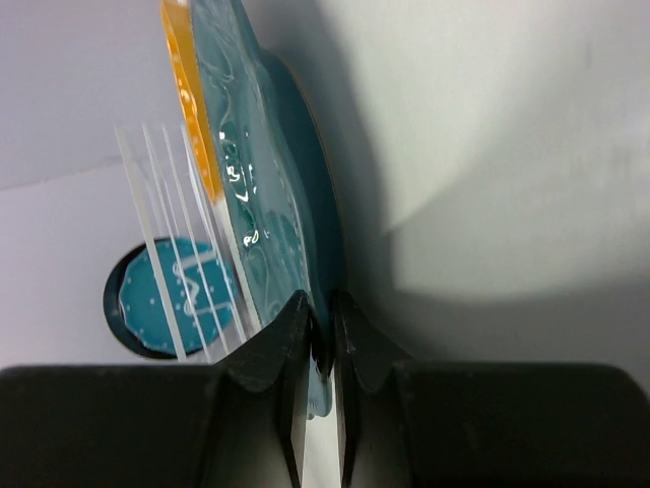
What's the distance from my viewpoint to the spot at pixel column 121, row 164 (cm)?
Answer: About 88.7 cm
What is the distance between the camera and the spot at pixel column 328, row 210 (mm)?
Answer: About 129 mm
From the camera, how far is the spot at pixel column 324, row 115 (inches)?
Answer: About 5.5 in
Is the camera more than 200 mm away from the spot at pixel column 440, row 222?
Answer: No
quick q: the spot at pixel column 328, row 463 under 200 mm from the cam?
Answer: No
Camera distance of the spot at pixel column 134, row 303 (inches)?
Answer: About 25.7 in
